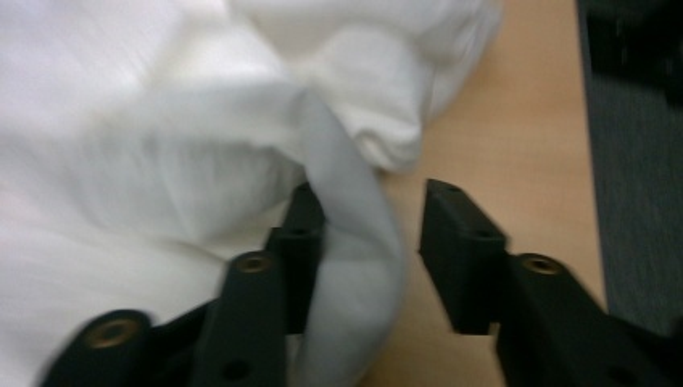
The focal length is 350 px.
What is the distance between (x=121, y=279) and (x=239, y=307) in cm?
9.9

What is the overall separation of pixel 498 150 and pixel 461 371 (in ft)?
0.336

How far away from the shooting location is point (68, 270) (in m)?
0.132

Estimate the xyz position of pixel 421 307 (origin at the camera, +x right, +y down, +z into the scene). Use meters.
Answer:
(0.031, 0.044, 0.135)

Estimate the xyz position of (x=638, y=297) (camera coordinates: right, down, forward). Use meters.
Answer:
(0.663, 0.228, 0.770)

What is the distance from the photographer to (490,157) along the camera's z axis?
0.169 metres

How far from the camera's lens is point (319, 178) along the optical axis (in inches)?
3.82

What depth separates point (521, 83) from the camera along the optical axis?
19.2 cm

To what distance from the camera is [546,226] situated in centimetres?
15.6

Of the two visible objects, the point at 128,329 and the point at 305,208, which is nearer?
the point at 128,329

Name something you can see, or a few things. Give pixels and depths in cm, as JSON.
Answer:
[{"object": "white cloth", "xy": [120, 162], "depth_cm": 12.7}]

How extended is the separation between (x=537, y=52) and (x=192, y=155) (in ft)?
0.652

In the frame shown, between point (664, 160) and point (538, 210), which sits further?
point (664, 160)

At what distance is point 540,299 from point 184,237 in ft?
0.362

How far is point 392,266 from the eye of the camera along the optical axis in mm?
90

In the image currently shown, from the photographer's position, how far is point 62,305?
0.127 m

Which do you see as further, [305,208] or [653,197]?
[653,197]

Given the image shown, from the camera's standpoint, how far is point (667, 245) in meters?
0.829
